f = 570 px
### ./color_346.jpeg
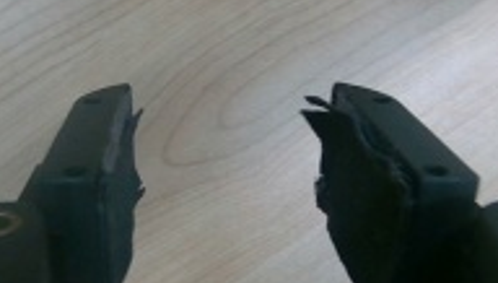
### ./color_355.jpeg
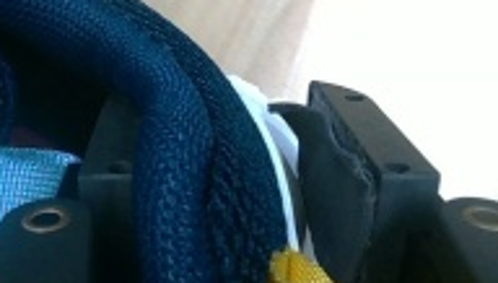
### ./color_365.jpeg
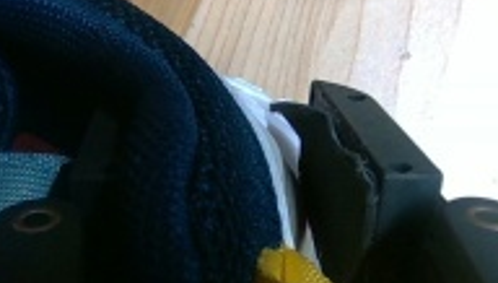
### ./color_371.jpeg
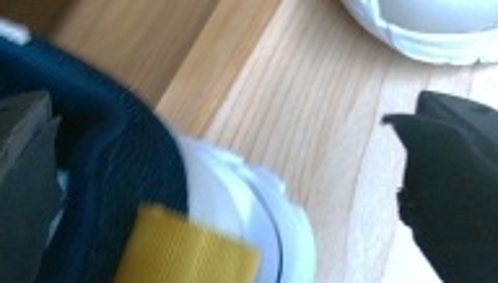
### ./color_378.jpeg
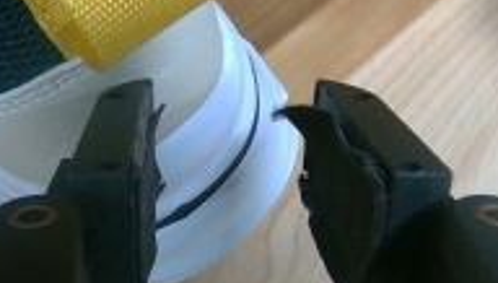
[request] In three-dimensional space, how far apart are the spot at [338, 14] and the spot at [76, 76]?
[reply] 4.0 inches.
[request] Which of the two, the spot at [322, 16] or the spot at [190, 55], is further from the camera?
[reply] The spot at [322, 16].
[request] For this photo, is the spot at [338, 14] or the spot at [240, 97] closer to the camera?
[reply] The spot at [240, 97].
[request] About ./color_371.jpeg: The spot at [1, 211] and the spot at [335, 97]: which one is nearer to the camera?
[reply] The spot at [1, 211].
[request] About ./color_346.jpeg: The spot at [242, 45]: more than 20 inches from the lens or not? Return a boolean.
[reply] False
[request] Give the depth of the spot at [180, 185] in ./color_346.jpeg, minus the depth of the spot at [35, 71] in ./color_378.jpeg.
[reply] 2.7 inches.
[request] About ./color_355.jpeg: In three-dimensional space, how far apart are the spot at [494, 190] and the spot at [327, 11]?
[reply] 3.2 inches.
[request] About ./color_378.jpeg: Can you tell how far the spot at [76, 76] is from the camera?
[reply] 4.4 inches.
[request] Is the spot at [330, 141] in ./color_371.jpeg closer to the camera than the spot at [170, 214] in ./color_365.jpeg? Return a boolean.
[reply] False
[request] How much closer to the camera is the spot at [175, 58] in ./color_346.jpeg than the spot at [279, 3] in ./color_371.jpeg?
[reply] 2.0 inches.
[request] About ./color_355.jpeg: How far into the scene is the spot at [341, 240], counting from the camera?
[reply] 3.6 inches.
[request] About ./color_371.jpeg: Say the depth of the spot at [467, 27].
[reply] 7.8 inches.
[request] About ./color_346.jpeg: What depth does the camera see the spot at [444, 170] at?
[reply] 3.3 inches.
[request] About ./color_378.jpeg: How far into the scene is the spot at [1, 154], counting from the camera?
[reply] 5.0 inches.
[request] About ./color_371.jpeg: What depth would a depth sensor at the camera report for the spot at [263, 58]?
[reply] 9.0 inches.
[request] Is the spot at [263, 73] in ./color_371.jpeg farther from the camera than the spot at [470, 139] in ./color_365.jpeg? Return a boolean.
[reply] True
